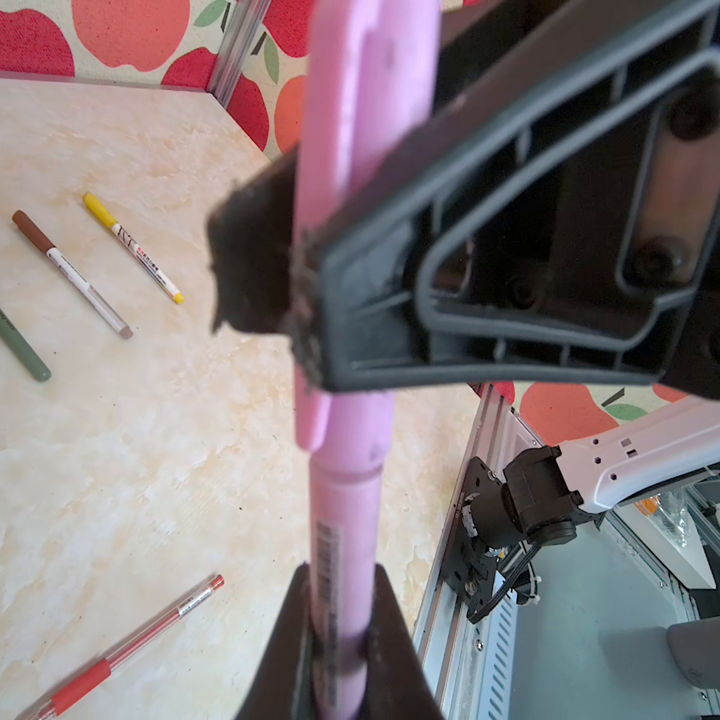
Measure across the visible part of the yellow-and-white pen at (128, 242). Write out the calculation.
True size ≈ 14.4 cm
Edge pixels: (84, 194), (182, 301)
Apparent size = sqrt((182 - 84)^2 + (301 - 194)^2) = 145 px
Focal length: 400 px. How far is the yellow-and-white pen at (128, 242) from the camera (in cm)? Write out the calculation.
Distance from the camera = focal length * true size / apparent size = 400 * 14.4 / 145 = 39.7 cm
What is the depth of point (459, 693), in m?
0.386
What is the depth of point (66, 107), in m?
0.489
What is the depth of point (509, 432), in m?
0.708
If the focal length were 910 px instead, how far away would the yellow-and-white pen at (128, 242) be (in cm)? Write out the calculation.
Distance from the camera = focal length * true size / apparent size = 910 * 14.4 / 145 = 90.4 cm
